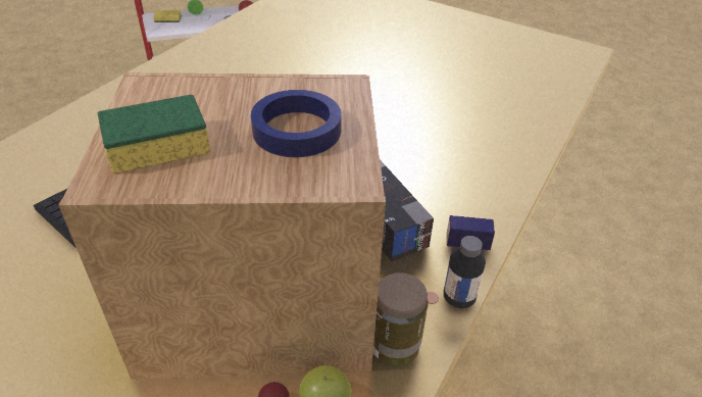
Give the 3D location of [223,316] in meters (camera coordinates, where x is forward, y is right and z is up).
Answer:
(0.700, -0.151, -0.141)

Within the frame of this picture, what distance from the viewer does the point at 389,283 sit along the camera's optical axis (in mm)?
756

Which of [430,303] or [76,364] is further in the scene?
[430,303]

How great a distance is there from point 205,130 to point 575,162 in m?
2.134

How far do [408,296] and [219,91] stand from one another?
1.154 ft

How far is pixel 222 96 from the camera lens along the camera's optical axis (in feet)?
2.386

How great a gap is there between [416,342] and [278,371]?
0.189m

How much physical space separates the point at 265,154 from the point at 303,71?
31.11 inches

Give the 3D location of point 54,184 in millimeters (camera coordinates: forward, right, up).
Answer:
(1066, -531, 26)

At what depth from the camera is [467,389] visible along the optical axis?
1642mm

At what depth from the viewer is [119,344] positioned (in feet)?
2.385

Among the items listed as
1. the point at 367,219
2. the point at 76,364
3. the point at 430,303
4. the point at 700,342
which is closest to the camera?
the point at 367,219

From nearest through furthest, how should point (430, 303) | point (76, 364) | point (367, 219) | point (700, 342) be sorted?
point (367, 219)
point (76, 364)
point (430, 303)
point (700, 342)

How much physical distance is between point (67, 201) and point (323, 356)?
367 millimetres

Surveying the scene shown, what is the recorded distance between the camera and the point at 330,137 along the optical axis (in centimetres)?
64.3

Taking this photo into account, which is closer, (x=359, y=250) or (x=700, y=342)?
(x=359, y=250)

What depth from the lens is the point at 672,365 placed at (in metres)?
1.708

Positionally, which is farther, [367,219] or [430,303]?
[430,303]

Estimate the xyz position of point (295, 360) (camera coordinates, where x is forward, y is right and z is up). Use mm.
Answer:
(768, -73, -213)

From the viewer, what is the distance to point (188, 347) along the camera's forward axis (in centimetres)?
73.8

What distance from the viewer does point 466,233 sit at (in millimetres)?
945

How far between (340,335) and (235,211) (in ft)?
0.786

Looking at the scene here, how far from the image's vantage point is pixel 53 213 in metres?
0.984
